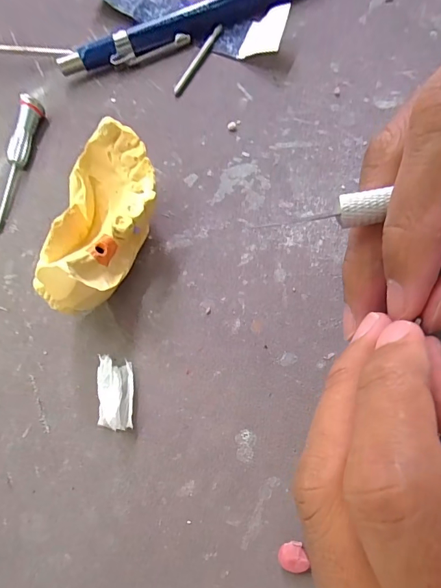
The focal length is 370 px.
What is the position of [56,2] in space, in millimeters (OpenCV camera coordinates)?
(-71, -128, 245)

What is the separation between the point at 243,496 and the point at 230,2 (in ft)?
0.72

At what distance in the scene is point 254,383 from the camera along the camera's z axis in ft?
0.45

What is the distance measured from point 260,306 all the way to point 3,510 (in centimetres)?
12.1

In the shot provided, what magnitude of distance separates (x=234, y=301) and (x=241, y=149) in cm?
7.1

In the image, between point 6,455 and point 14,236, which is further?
point 14,236

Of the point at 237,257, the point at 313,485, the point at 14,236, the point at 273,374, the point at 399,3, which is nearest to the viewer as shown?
the point at 313,485

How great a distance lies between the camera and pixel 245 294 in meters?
0.16

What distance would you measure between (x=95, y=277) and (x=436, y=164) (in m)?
0.11

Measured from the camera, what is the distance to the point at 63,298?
0.446 feet

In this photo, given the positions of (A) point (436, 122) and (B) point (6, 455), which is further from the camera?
(B) point (6, 455)

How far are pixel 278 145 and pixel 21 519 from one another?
0.18 m

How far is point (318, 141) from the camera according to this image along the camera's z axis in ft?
0.60

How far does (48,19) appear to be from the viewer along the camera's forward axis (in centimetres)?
24.0

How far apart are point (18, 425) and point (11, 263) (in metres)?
0.07

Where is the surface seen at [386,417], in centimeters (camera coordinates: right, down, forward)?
(3.0, 2.2, 5.8)

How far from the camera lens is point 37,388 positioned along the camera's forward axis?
15.3cm

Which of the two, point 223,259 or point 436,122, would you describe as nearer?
point 436,122

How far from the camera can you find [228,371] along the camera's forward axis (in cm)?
14.1

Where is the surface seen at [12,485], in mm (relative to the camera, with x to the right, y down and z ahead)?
(-75, 72, 137)

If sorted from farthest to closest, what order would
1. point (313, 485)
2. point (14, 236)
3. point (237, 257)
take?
point (14, 236)
point (237, 257)
point (313, 485)

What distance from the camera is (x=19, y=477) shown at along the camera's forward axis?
5.42 inches

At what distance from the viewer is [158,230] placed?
17.6cm
